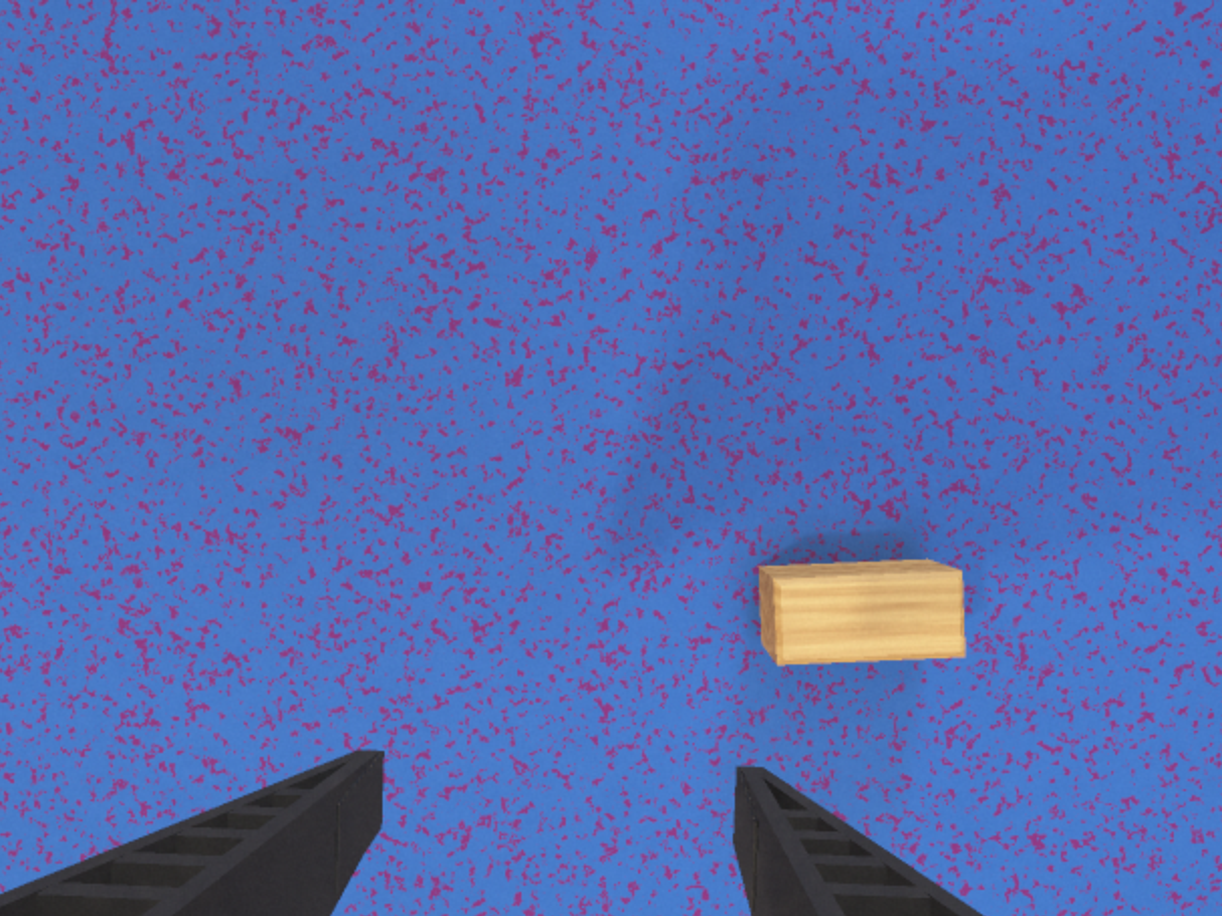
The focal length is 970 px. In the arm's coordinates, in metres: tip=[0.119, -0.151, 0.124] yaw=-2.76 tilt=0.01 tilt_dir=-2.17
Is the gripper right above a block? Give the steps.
Block: pixel (862, 611)
Where the gripper would land: (585, 661)
Offset right in the picture ~ 0.067 m
Offset up in the picture ~ 0.022 m
Picture right, in the arm's axes = (cos(yaw), sin(yaw)) = (cos(-2.76), sin(-2.76)) = (-0.928, -0.372)
Picture up, in the arm's axes = (-sin(yaw), cos(yaw)) = (0.372, -0.928)
Move = offset right * picture right + offset up * picture up = 0.067 * (-0.928, -0.372) + 0.022 * (0.372, -0.928) = (-0.054, -0.045) m
Goal = tip + move = (0.119, -0.151) + (-0.054, -0.045) = (0.065, -0.196) m
Distance to move = sqrt((-0.054)**2 + (-0.045)**2) = 0.070 m
Lined up (within 0.02 m)? 0.070 >= 0.02, so no
